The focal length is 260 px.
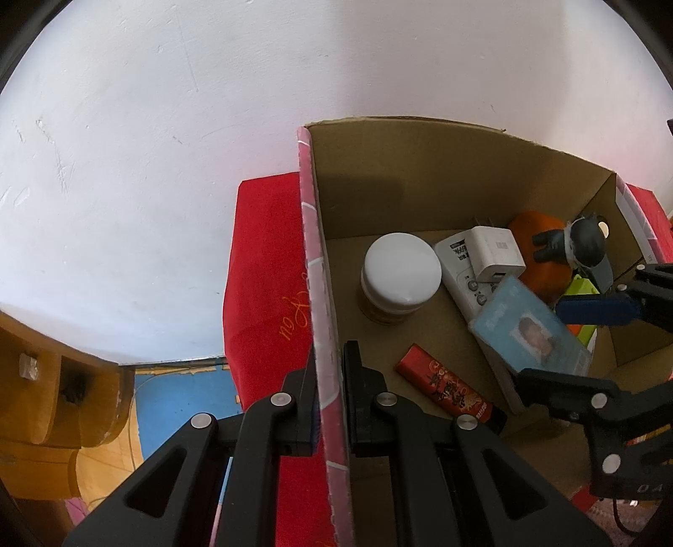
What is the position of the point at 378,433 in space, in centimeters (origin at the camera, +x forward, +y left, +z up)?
(6.9, -1.3, -4.6)

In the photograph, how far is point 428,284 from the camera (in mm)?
134

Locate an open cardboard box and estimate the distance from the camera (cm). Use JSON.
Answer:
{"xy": [420, 177], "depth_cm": 16.2}

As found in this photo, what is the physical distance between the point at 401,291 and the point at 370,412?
0.236 ft

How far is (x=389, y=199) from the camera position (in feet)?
0.574

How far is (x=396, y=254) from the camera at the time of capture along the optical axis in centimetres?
14.1

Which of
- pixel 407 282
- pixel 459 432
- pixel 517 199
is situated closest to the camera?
pixel 459 432

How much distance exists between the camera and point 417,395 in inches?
6.14

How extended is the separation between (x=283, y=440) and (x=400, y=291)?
94 mm

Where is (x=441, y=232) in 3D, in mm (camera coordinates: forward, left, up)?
(208, -91, 44)

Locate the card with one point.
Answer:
(529,337)

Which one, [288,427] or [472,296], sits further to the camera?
[472,296]

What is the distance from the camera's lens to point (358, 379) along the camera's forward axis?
0.093 m

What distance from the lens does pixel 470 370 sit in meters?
0.167

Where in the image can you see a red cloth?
(269, 274)

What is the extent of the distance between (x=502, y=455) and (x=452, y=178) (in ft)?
0.575

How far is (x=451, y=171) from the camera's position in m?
0.160

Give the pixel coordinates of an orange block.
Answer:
[544,278]

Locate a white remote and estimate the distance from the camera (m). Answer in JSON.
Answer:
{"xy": [458, 265], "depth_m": 0.170}

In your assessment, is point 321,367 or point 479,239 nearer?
point 321,367

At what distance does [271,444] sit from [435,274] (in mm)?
116

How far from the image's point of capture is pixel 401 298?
0.133 meters
